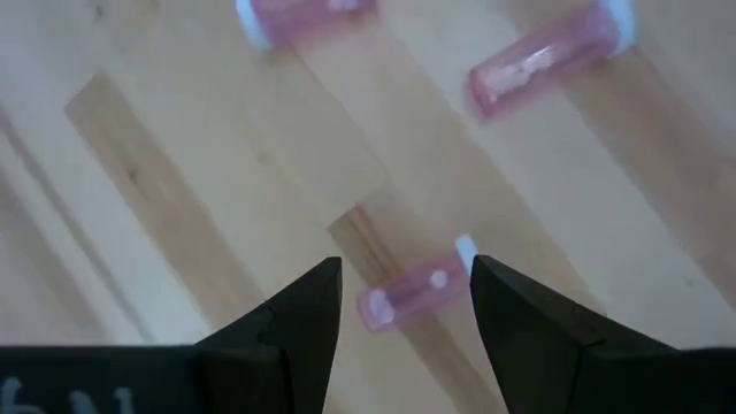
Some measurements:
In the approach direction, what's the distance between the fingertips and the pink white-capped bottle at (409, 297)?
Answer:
2.3 inches
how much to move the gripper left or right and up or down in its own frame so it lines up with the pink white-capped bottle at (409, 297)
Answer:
right by 0.3 inches; down by 1.9 inches
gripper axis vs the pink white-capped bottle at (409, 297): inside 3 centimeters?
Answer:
nope
